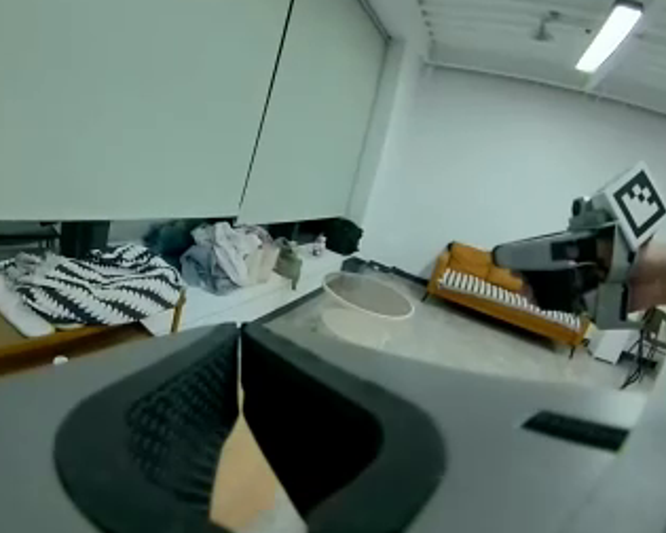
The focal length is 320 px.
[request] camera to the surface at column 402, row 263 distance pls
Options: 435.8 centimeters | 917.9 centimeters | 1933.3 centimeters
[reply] 435.8 centimeters
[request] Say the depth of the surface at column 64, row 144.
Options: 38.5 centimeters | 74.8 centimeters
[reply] 74.8 centimeters
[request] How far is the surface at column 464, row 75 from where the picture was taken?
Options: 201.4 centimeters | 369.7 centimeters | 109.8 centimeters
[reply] 369.7 centimeters
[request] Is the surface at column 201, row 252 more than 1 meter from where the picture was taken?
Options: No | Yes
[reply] Yes
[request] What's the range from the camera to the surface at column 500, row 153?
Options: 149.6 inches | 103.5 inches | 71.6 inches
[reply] 149.6 inches
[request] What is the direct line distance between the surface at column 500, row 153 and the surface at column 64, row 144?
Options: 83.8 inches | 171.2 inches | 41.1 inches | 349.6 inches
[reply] 171.2 inches
